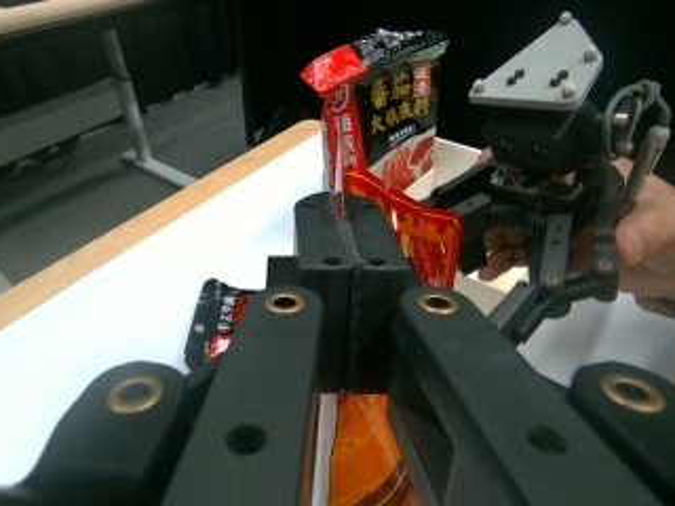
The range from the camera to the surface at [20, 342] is 40.0 cm.
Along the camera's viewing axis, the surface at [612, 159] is 25.1 cm out.
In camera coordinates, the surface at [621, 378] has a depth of 6.3 cm.
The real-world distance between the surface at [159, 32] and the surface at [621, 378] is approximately 269.9 cm.
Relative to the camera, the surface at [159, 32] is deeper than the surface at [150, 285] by 184.1 cm.
